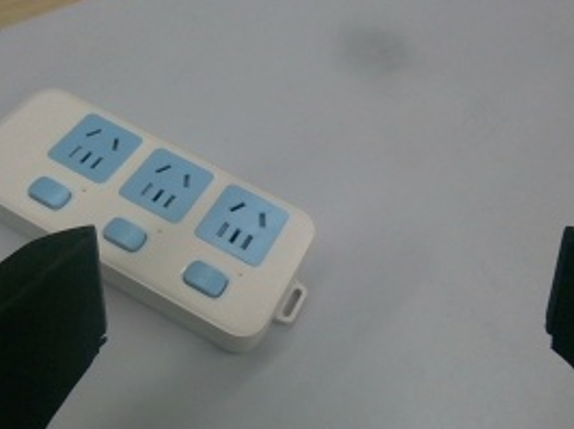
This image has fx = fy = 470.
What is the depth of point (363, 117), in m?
0.31
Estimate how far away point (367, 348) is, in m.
0.23
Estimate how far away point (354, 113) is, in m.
0.31
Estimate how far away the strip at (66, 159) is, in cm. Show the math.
Actual size: about 7.4 cm
Edges: (27, 237), (93, 106)
Size in pixels = sqrt((93 - 27)^2 + (237 - 106)^2) = 147 px
Depth = focal length * actual size / size in pixels = 470 * 7.4 / 147 = 23.7 cm
